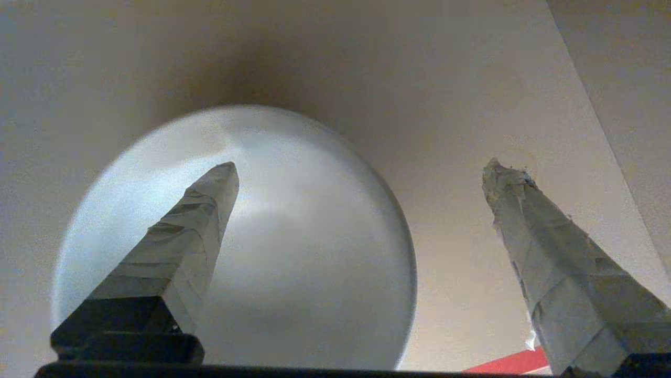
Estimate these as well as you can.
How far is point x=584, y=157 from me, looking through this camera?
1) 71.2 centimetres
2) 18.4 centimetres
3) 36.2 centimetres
2
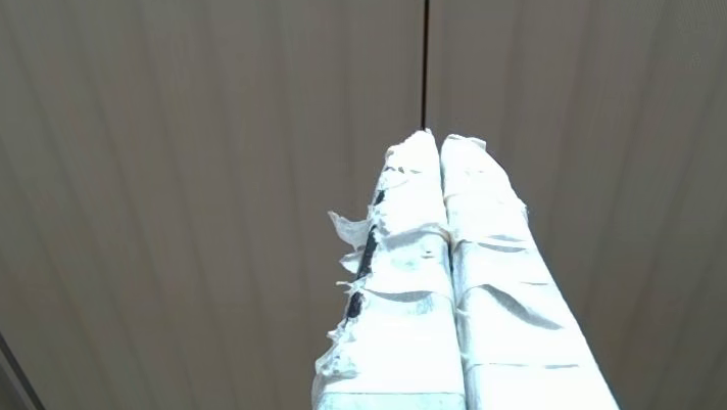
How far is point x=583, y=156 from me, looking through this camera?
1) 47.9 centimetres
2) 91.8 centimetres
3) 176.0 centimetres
1
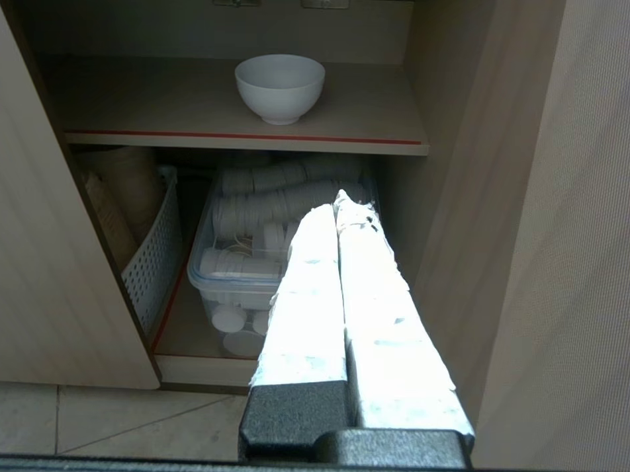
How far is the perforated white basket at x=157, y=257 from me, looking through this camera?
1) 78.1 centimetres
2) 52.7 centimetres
1
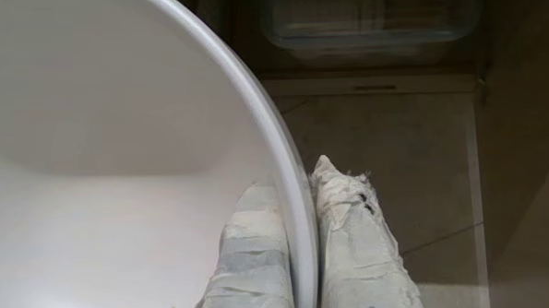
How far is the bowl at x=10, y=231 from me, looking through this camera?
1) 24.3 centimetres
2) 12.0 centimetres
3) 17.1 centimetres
3
